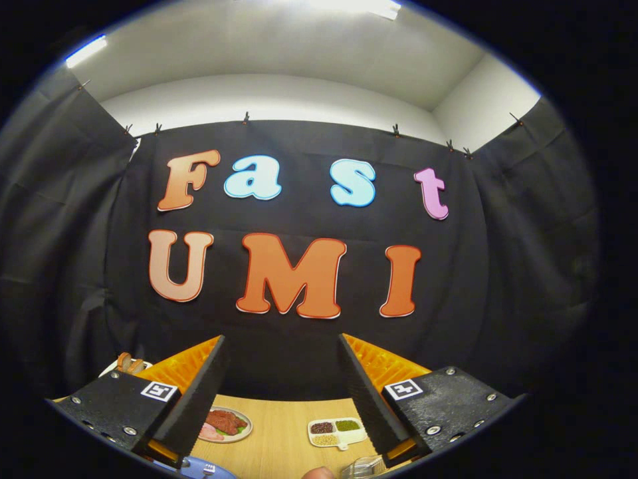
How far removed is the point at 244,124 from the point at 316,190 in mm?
503

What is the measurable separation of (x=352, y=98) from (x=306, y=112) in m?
0.47

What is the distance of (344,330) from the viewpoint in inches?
26.31

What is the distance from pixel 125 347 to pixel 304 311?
2.684 feet

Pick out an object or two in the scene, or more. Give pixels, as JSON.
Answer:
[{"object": "wooden table", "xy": [281, 432]}, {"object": "blue plate", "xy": [195, 467]}, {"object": "wire cutlery holder", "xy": [363, 466]}]

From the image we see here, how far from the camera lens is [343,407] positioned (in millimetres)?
504

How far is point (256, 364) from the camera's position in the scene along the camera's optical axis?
0.61m

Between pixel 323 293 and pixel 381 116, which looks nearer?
pixel 323 293

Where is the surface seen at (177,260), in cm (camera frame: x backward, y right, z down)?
(-65.4, -50.1, 8.3)

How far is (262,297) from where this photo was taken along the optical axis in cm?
66.0

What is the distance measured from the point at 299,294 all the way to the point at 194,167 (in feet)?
2.29

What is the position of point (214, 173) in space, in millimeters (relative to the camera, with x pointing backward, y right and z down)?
(-735, -392, -300)

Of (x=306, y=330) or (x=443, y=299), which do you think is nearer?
(x=306, y=330)

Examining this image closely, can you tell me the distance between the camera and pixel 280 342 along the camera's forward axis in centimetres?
63.7

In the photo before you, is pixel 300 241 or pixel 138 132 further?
pixel 138 132

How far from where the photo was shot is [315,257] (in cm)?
70.3

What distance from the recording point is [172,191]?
0.70m

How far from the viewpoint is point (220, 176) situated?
0.73m
